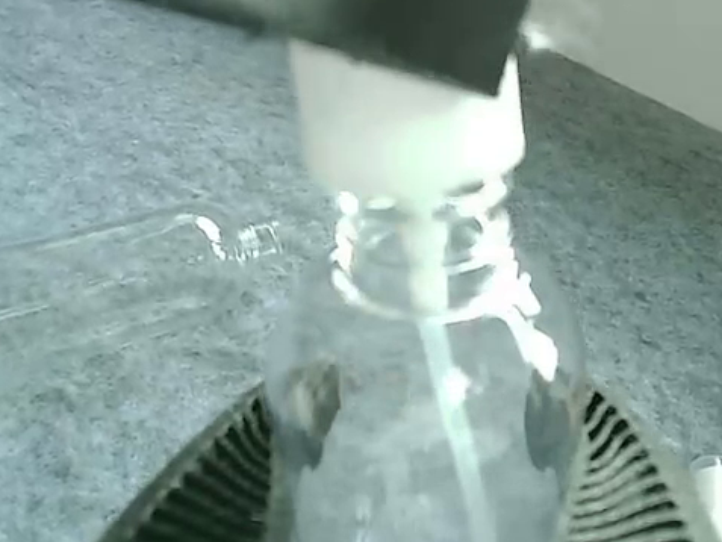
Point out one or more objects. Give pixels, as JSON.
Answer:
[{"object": "clear rounded bottle", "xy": [427, 394]}]

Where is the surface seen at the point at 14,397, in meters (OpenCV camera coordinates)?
(-0.109, 0.040, 0.232)

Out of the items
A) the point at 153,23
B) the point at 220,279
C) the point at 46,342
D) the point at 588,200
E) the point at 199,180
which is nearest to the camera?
the point at 46,342

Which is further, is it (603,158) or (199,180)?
(603,158)

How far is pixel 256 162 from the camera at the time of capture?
338mm

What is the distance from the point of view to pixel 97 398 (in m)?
0.236

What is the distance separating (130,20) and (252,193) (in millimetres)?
168

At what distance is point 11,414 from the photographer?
0.228 metres

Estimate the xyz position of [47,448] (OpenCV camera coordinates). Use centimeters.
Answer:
(-9.5, 5.4, 22.2)

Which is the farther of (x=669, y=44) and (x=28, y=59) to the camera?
(x=669, y=44)

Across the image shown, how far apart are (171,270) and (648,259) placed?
227mm

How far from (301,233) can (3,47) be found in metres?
0.197

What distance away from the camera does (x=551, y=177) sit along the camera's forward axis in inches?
14.68

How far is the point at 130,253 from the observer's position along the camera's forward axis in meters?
0.283

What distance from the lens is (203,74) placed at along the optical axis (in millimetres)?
385

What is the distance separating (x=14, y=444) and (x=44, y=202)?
0.112 meters

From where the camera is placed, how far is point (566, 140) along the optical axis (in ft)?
1.325

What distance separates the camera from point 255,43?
16.49 inches
